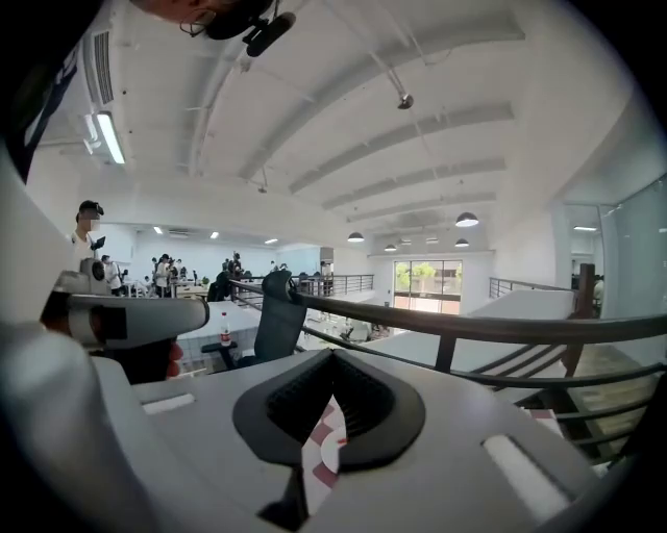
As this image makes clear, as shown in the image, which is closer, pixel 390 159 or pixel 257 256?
pixel 390 159

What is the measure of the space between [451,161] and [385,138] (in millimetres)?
1692

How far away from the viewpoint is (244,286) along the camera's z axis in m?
1.75

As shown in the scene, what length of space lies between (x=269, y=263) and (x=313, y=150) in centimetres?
395.6

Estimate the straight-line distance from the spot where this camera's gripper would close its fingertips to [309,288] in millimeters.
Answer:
5552

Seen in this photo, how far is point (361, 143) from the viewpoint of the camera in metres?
2.64

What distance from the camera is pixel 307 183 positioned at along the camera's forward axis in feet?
12.88

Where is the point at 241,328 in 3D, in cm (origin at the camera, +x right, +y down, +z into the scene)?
(-68.7, 42.5, 103.6)

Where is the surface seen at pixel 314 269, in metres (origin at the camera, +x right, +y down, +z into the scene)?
(-0.750, -0.078, 5.948)

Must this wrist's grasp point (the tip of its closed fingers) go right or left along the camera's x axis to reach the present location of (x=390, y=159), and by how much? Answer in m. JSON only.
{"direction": "right", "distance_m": 1.268}

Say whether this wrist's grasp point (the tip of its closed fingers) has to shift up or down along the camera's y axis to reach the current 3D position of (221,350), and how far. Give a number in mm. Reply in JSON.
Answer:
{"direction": "down", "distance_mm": 469}

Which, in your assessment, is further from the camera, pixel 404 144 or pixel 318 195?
pixel 318 195

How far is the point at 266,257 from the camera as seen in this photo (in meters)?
5.39

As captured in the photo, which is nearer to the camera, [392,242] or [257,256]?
[257,256]

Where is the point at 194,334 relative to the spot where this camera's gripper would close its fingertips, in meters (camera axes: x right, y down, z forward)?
(-0.927, 0.373, 0.702)

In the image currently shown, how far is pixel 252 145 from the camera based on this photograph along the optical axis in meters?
2.36

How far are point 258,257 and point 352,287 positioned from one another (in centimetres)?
363.2

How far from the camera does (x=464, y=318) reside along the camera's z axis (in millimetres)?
439

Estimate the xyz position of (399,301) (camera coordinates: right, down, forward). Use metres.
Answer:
(2.573, 1.184, 5.857)

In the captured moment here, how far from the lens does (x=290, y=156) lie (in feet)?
9.72

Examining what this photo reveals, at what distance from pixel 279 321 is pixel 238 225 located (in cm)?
374.9

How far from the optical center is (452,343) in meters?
0.45

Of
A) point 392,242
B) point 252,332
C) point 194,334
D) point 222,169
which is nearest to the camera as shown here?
point 194,334

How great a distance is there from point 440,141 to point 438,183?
4.647 ft

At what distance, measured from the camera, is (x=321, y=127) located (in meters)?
2.21

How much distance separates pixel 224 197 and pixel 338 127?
308.1cm

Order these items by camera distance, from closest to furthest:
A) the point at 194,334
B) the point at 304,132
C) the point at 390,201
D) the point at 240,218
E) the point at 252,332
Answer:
the point at 194,334 → the point at 252,332 → the point at 304,132 → the point at 240,218 → the point at 390,201
